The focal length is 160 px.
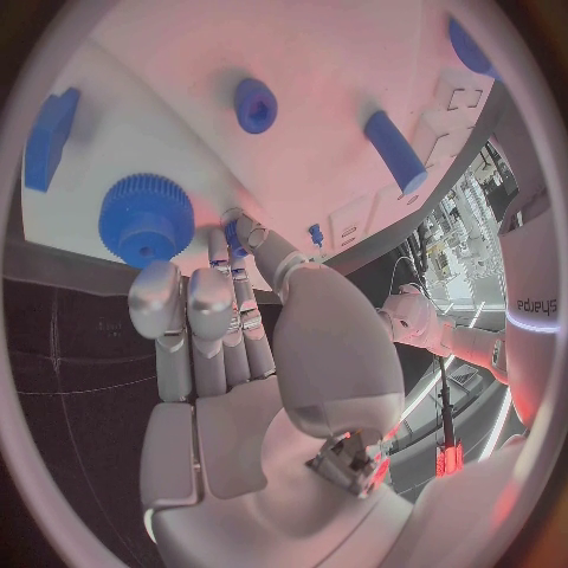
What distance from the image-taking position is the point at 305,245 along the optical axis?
0.22m

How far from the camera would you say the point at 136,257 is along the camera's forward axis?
0.240 feet

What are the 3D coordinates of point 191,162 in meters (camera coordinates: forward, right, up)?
(0.066, -0.045, 0.050)

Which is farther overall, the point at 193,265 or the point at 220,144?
the point at 193,265

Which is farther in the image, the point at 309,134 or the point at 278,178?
the point at 278,178

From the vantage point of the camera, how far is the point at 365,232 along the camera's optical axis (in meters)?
0.25

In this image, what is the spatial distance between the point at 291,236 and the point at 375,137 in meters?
0.12

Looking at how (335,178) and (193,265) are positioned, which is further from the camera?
(193,265)

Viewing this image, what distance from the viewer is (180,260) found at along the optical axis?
13.4 centimetres

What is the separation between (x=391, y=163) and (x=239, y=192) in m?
0.09

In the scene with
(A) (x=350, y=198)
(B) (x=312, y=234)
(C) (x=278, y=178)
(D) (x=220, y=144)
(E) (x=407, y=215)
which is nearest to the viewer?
(D) (x=220, y=144)

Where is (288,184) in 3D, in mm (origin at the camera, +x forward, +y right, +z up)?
(93, 6, 50)

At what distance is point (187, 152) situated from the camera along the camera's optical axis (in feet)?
0.20

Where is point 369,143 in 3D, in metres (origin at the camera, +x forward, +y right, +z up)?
(0.077, 0.058, 0.071)

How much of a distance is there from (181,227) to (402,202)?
0.28m

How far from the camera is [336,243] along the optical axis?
235mm

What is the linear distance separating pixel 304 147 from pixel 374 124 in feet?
0.13

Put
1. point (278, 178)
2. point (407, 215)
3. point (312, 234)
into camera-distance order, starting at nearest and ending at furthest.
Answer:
point (278, 178) < point (312, 234) < point (407, 215)

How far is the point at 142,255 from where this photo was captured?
0.245 ft

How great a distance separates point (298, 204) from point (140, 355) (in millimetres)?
737

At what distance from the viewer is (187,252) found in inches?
5.09

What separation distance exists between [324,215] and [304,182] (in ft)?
0.25

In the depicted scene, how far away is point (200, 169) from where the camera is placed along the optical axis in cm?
7.2
